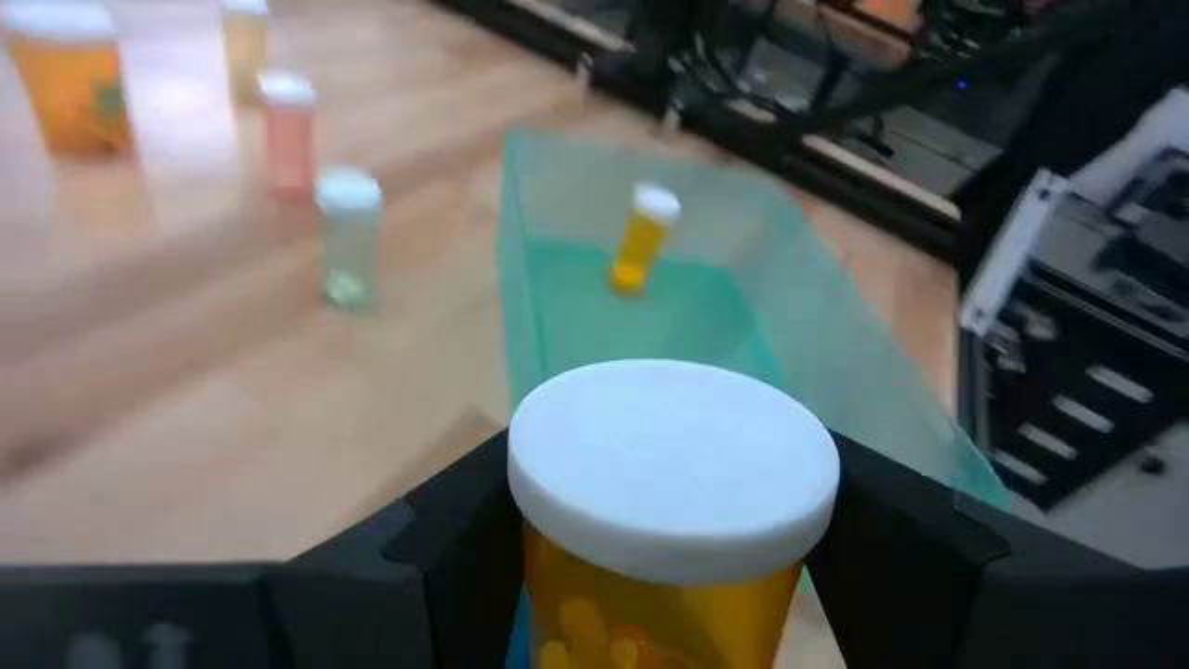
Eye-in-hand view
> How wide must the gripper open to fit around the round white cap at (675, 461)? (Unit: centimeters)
About 4.2 centimeters.
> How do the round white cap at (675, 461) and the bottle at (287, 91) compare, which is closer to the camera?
Pretty sure it's the round white cap.
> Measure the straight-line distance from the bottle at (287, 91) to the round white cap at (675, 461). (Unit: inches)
approx 12.8 inches
